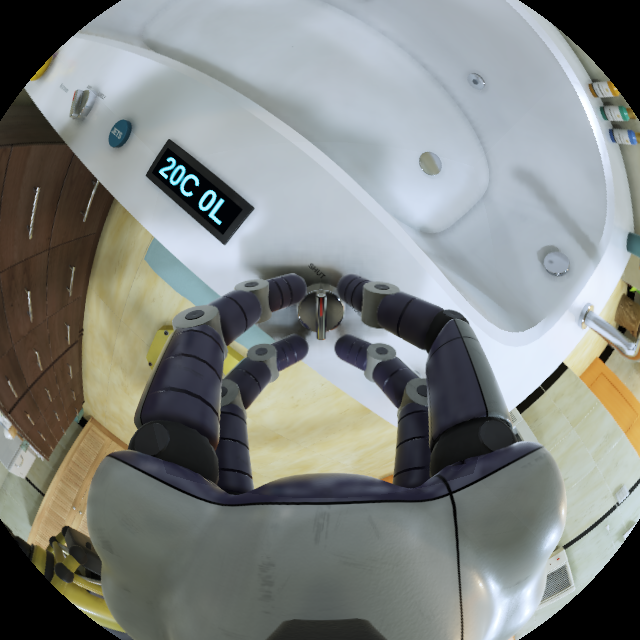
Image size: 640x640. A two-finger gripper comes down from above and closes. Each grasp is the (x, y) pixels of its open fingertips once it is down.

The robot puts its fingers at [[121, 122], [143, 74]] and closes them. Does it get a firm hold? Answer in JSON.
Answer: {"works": false, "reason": "finger_hits_object"}

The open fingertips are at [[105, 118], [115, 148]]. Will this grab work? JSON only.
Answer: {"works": false, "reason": "slips"}

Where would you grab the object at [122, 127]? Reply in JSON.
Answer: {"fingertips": [[112, 156], [131, 111]]}

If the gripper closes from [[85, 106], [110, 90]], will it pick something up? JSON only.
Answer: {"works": false, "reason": "finger_hits_object"}

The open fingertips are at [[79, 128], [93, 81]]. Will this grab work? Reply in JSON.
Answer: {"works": true}

